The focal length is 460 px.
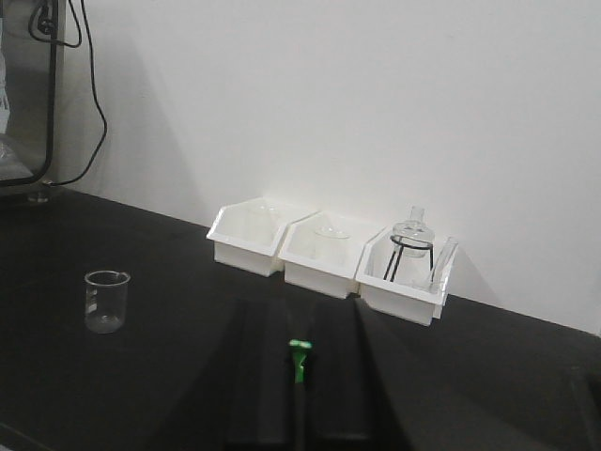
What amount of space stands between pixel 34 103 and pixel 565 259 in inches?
48.42

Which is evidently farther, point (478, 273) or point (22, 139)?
point (22, 139)

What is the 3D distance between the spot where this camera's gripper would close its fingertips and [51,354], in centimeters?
57.3

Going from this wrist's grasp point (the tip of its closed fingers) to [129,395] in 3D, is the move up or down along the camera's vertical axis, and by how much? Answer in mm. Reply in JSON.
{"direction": "down", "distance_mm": 177}

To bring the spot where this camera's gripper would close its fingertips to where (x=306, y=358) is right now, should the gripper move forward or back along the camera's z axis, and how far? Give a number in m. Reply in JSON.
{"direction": "back", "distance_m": 0.017}

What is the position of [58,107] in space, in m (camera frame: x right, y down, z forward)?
(-0.608, -0.265, 1.178)

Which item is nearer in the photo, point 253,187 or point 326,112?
point 326,112

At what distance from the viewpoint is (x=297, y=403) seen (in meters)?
0.41

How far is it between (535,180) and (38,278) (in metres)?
0.92

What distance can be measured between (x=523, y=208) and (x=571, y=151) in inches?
5.31

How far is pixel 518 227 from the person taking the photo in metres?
0.94

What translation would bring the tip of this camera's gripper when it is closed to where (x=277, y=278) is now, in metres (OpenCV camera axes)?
(-0.045, 0.104, 0.814)

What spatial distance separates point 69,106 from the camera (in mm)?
1326

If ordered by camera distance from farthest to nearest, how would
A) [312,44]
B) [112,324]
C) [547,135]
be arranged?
1. [312,44]
2. [547,135]
3. [112,324]

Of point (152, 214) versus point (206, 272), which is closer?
point (206, 272)

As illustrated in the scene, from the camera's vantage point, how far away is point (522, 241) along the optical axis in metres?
0.94

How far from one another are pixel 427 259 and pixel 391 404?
0.84 m

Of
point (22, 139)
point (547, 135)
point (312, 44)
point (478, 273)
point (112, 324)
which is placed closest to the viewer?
point (112, 324)

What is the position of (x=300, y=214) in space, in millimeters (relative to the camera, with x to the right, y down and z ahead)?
(3, 6, 1086)

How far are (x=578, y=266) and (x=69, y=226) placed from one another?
3.525 ft

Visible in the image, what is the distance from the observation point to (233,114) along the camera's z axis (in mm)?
1142

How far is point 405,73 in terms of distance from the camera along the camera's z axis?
0.98 m

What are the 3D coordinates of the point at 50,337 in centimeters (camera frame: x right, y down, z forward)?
(-32.9, 16.6, 61.6)

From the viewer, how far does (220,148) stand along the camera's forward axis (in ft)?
3.84

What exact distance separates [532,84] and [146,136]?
0.93m

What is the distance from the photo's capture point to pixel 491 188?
0.95 m

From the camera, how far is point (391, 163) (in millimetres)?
1014
